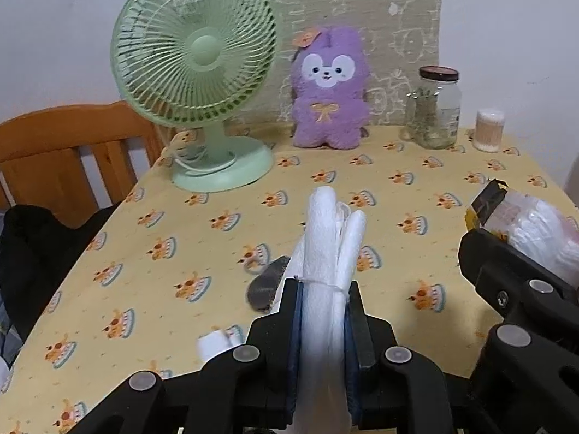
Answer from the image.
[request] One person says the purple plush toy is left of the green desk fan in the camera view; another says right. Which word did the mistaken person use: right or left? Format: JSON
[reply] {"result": "left"}
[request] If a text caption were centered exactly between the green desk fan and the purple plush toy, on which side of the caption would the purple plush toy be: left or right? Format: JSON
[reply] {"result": "right"}
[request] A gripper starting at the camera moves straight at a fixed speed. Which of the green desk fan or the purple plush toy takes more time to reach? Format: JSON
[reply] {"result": "the purple plush toy"}
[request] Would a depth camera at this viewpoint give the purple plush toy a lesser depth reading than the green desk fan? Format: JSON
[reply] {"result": "no"}
